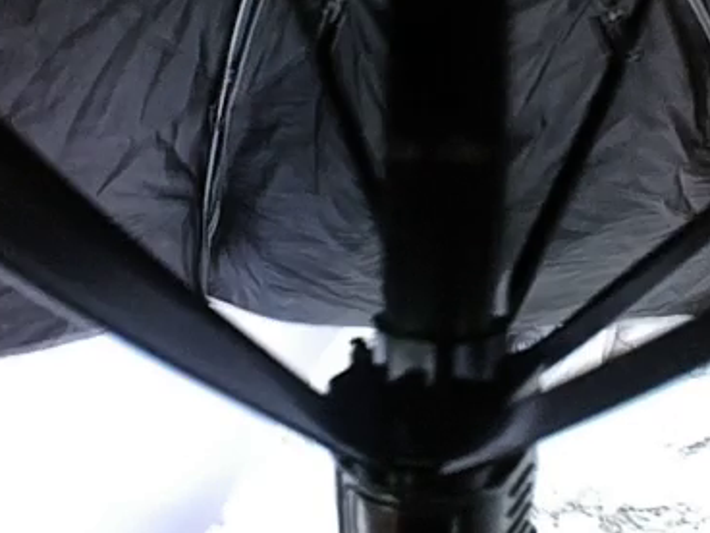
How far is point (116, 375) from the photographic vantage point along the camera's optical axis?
2.362 ft

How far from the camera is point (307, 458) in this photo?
27.34 inches

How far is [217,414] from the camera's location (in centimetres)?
78.6

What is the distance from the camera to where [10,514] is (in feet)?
2.15

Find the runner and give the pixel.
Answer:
[431,518]

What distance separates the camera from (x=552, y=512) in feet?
1.50

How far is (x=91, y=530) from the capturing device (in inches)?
27.72

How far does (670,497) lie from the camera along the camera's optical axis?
0.40 m

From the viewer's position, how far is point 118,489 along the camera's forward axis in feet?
2.37

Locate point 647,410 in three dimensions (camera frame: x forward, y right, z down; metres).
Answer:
(0.456, 0.215, 0.111)
